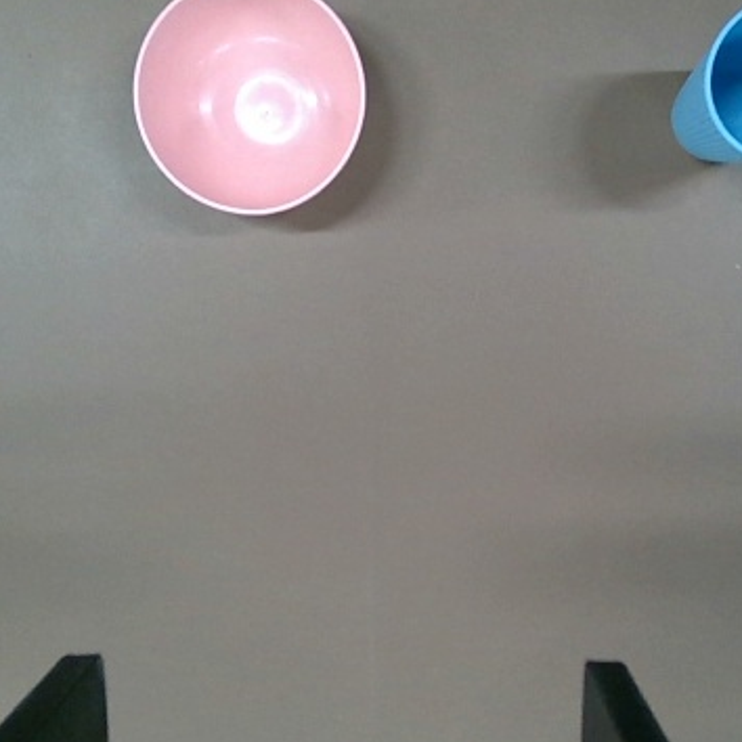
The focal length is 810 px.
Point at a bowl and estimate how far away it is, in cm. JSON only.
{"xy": [248, 70], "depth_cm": 50.3}
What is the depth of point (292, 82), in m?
0.504
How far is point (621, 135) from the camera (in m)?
0.513
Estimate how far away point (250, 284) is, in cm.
53.6
